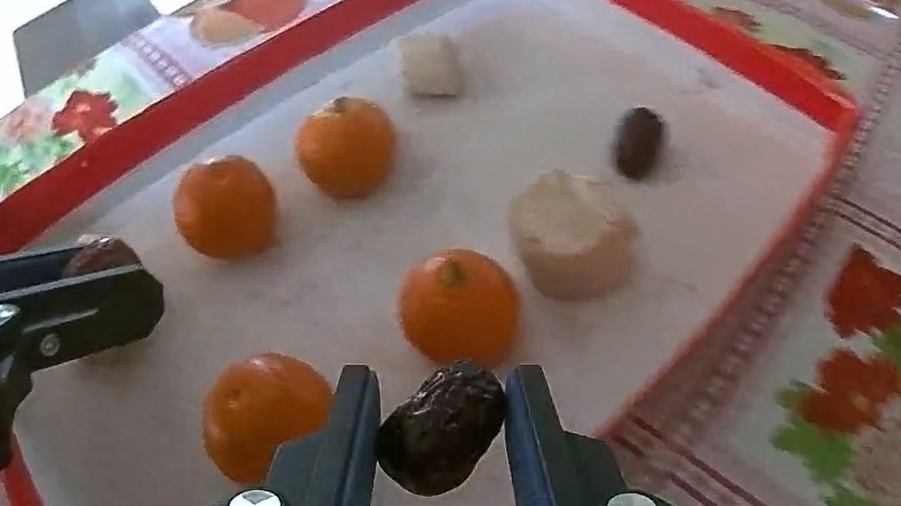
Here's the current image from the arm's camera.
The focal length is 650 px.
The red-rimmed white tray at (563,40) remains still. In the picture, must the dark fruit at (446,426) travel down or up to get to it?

up

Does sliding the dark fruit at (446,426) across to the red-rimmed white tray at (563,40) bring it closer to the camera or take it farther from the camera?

farther

